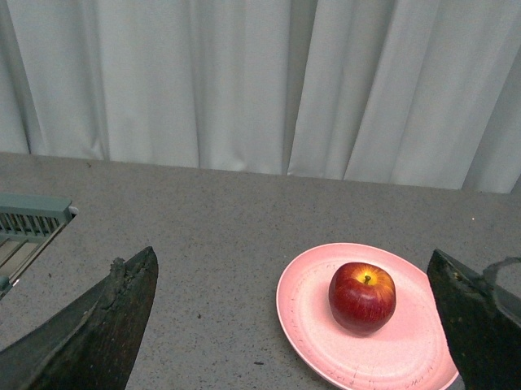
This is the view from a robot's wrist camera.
Q1. Is less or more of the apple found on the photo's left half than on its right half?
A1. less

Q2. Would you agree or disagree that, from the camera's view, the apple is not on the gripper's right?
A2. disagree

